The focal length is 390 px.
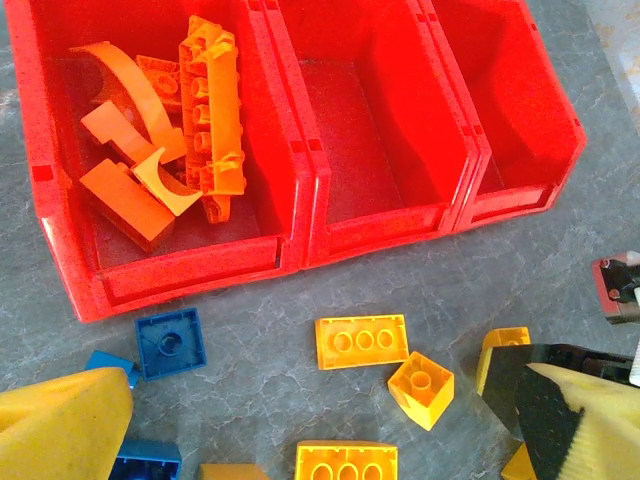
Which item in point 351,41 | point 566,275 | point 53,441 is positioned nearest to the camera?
point 53,441

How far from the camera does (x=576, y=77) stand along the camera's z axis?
1.563 feet

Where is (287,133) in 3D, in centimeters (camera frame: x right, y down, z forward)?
(-1.4, -5.5, 20.3)

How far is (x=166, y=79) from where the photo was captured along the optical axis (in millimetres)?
241

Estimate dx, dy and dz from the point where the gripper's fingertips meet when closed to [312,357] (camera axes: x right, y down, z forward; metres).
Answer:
(-0.003, 0.041, 0.163)

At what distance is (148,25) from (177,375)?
0.678ft

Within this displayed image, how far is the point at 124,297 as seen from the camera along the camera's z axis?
0.193 metres

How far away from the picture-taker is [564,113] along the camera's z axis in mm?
307

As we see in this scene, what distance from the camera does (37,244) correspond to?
216mm

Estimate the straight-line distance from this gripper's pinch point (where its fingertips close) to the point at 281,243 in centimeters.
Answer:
13.2

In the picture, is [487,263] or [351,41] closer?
[351,41]

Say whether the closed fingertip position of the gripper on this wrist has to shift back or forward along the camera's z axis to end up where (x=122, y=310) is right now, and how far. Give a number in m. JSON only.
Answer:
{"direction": "forward", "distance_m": 0.102}

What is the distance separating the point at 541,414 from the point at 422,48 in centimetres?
25.1

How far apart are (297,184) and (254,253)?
0.152 feet

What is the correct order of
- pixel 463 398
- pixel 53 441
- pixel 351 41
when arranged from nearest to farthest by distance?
pixel 53 441
pixel 463 398
pixel 351 41

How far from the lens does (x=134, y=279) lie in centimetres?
19.1

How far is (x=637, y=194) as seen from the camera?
1.491ft

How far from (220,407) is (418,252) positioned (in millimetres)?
183

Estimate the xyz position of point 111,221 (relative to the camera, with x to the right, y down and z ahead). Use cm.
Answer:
(-11.6, -1.1, 22.3)

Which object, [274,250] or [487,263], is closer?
[274,250]

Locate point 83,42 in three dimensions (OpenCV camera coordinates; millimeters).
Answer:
(-134, -115, 225)

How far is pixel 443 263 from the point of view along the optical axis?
0.318m

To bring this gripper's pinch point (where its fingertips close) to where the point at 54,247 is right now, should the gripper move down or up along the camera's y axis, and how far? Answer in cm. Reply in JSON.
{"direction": "up", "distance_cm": 3.2}

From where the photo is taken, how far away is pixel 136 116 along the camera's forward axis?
0.222 meters

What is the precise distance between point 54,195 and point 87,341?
0.311 ft

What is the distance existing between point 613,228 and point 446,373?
300mm
